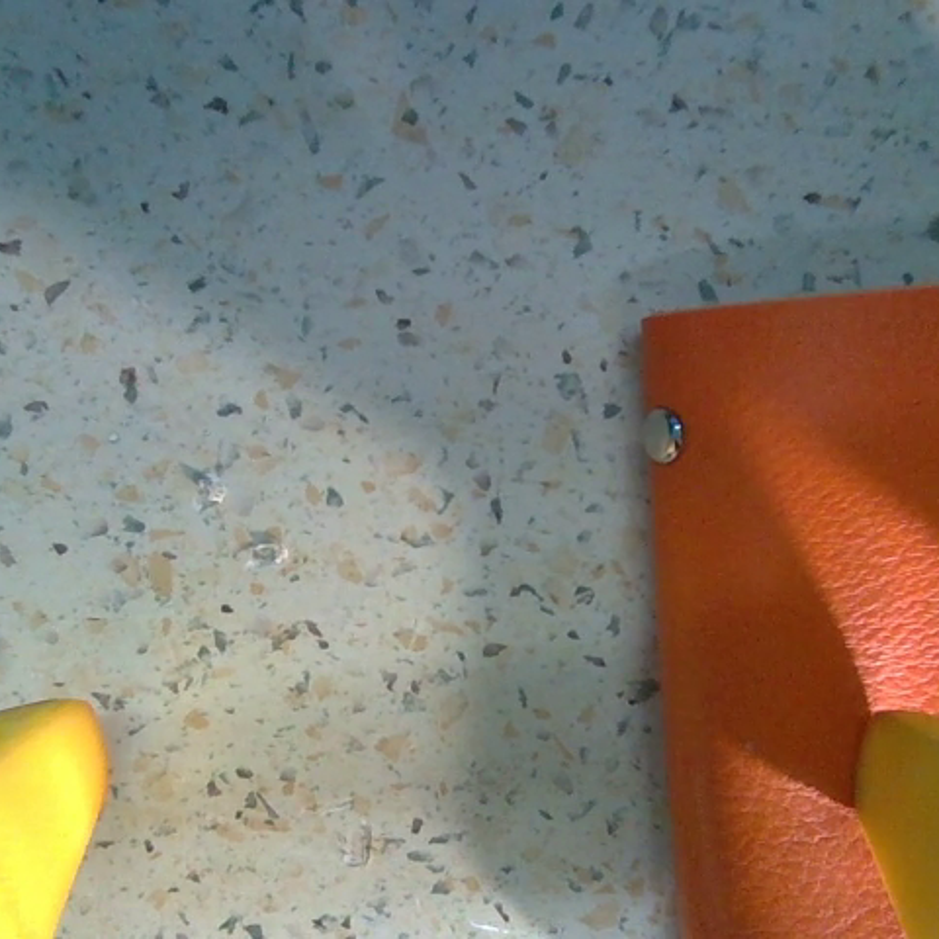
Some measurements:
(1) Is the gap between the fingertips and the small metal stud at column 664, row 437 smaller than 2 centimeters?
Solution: No
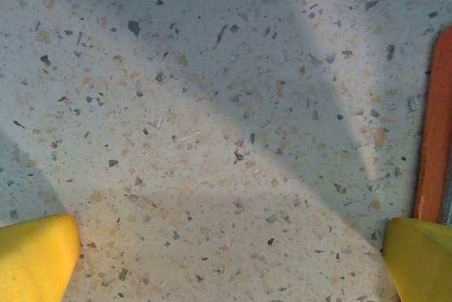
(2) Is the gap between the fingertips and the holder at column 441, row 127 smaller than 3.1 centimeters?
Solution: No
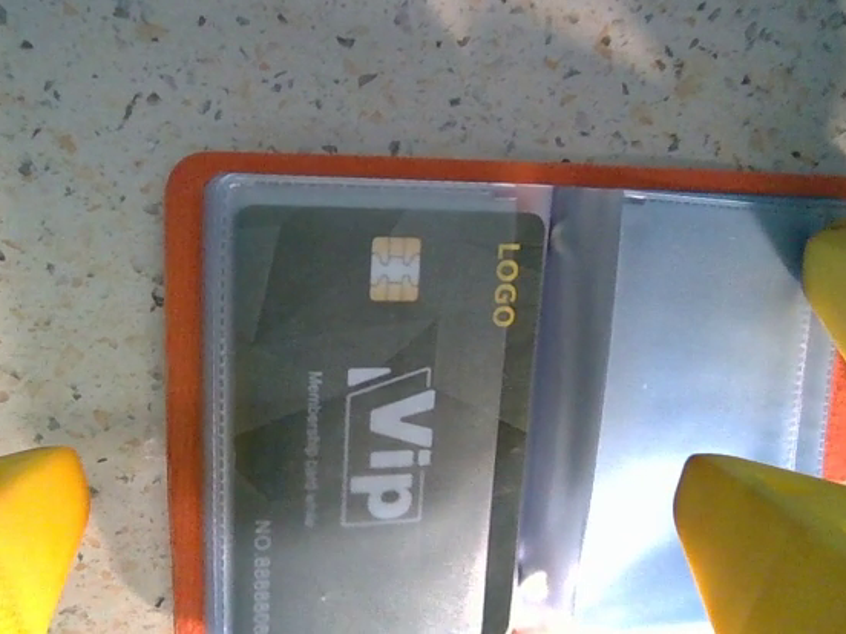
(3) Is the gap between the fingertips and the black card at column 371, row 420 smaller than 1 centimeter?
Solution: No
